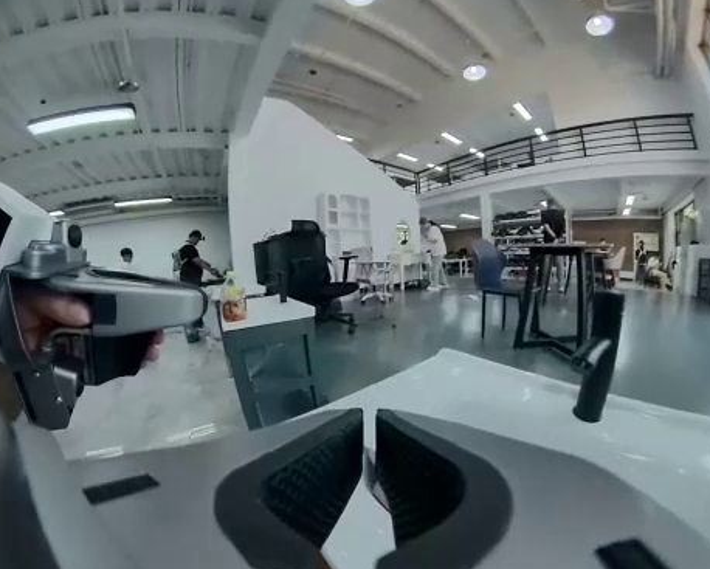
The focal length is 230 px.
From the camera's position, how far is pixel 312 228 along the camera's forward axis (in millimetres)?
2527

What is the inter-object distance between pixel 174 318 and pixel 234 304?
83.6 cm

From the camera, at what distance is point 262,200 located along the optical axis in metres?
3.142

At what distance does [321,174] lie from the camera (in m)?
3.933

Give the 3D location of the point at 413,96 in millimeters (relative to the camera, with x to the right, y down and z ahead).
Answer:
(1709, -5940, 6182)

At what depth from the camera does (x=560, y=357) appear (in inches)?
46.28

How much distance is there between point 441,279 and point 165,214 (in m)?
6.341

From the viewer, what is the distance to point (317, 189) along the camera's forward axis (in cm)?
387.0

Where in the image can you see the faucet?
(596,355)

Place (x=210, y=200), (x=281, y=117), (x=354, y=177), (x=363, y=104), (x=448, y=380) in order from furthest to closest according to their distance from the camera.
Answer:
(x=363, y=104) → (x=210, y=200) → (x=354, y=177) → (x=281, y=117) → (x=448, y=380)

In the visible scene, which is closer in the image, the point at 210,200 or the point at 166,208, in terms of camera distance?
the point at 166,208

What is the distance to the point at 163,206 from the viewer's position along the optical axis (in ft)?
14.756

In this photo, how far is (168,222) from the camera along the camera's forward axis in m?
4.607

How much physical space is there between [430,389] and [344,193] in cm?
430.9

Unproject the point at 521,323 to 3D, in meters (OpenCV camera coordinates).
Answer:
(1.159, 0.261, 1.388)

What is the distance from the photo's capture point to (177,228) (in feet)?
15.525

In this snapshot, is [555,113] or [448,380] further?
[555,113]

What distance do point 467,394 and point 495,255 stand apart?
1.789 metres
